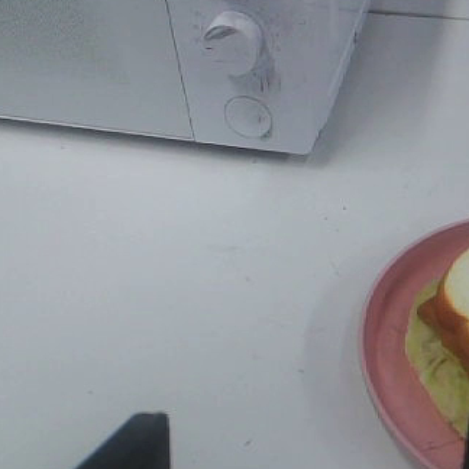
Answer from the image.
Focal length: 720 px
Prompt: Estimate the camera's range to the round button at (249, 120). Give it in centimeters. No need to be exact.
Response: 53 cm or so.

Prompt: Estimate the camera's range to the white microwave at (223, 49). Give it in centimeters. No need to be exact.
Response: 47 cm or so.

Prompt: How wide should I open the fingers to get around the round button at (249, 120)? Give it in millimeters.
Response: The round button at (249, 120): about 35 mm.

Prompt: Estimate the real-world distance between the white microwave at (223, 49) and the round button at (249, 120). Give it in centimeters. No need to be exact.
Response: Straight line: 7 cm.

